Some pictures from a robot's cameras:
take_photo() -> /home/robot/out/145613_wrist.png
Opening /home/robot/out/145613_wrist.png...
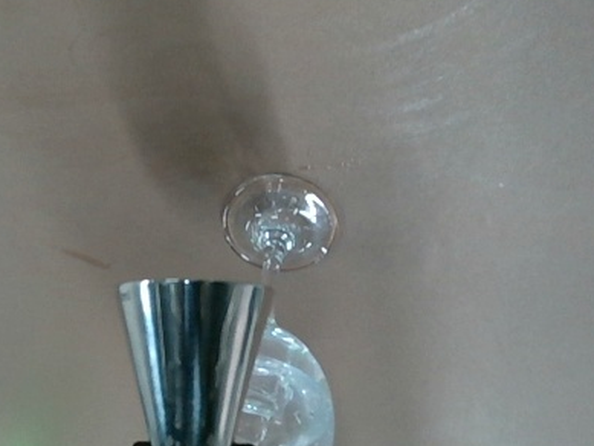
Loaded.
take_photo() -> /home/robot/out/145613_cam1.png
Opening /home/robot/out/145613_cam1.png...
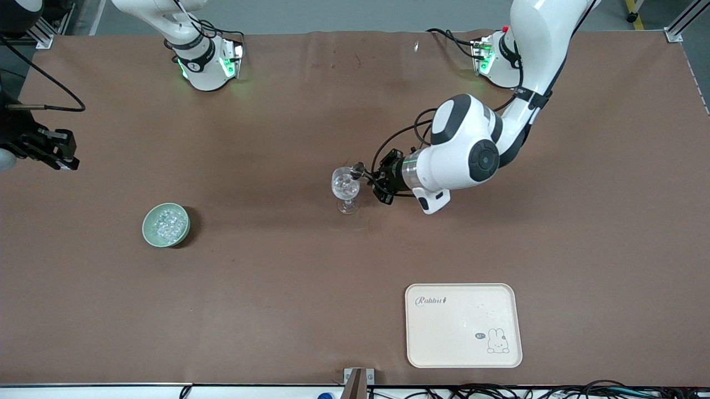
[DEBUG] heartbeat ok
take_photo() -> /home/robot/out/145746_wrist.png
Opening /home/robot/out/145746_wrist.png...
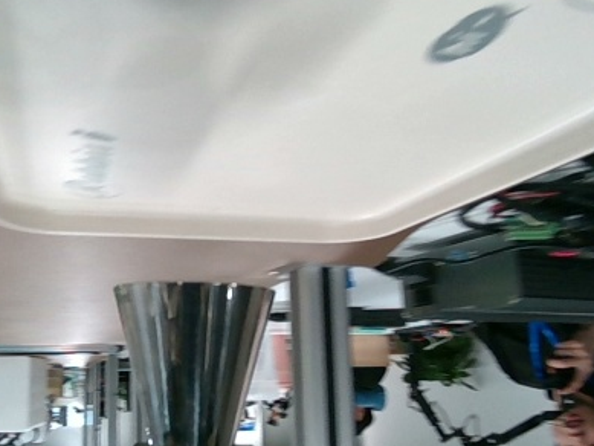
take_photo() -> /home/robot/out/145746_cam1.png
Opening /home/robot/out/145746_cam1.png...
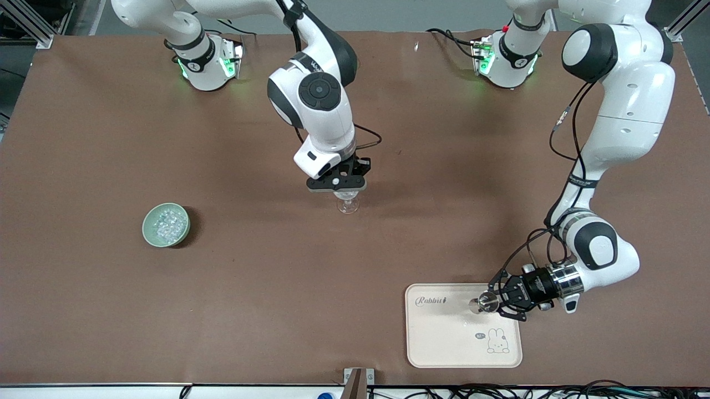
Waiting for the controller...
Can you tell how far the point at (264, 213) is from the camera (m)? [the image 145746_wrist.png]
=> 0.345 meters
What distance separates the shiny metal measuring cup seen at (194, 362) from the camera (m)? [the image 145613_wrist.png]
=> 0.134 meters
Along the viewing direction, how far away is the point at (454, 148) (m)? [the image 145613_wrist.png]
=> 0.320 meters
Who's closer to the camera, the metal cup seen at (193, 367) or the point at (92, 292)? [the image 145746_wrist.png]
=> the metal cup seen at (193, 367)
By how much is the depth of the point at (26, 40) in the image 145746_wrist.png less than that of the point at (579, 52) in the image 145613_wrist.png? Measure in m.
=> 0.131 meters
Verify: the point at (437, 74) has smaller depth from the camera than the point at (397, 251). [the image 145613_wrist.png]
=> yes
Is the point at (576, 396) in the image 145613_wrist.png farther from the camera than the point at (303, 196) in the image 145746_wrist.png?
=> yes
